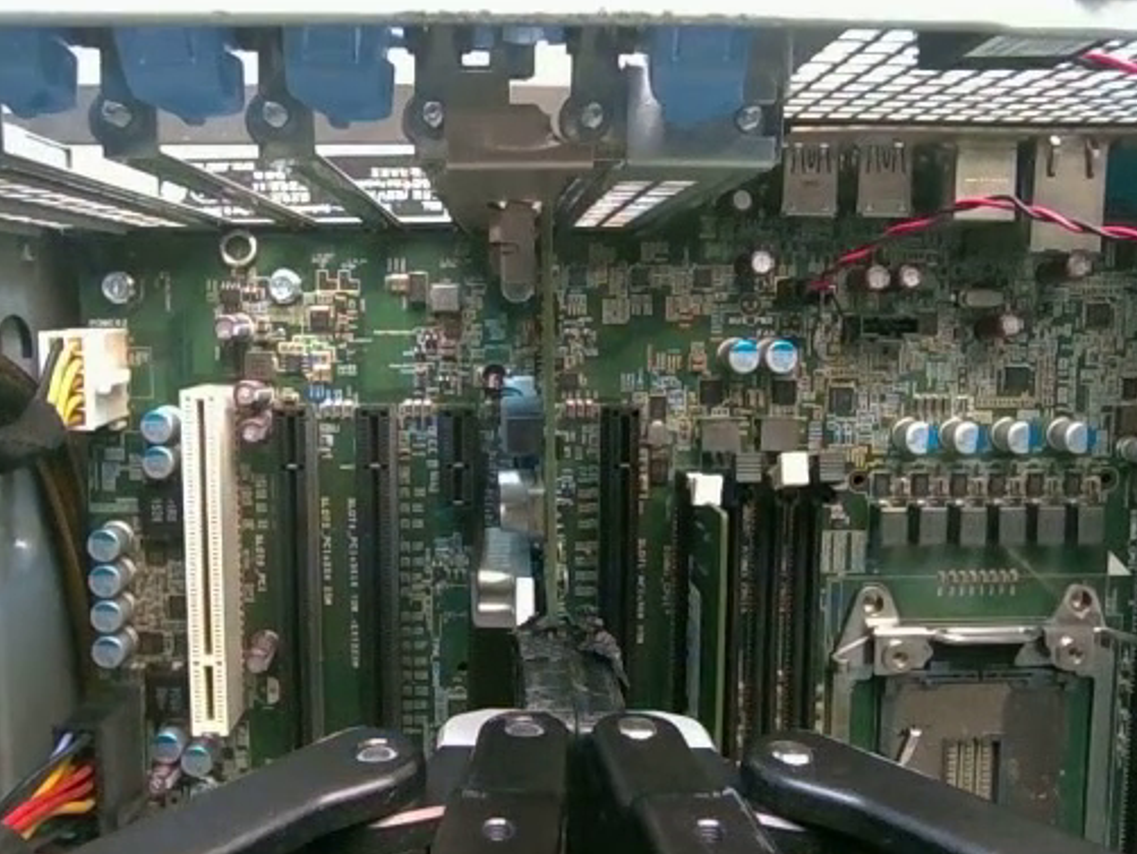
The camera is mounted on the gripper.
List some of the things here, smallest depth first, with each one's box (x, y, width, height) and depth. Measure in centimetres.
1. blue plastic clip: [113, 27, 132, 98], 10.2 cm
2. blue plastic clip: [283, 25, 111, 102], 10.4 cm
3. blue plastic clip: [646, 25, 106, 102], 10.5 cm
4. white power connector: [39, 328, 92, 102], 20.8 cm
5. green RAM module: [679, 473, 53, 272], 20.9 cm

